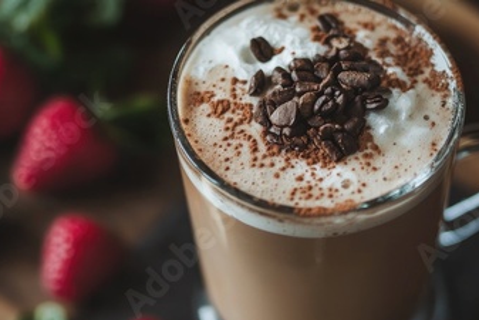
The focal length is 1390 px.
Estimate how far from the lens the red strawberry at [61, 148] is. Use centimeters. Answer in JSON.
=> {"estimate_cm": 48.2}
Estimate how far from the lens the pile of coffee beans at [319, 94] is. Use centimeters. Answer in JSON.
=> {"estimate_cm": 38.4}
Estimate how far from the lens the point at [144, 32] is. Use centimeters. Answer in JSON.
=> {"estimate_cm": 53.3}
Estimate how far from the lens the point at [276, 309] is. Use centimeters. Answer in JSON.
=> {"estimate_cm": 41.6}
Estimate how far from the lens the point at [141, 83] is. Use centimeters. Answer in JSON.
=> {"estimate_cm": 51.9}
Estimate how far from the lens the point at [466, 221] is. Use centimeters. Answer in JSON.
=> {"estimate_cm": 44.8}
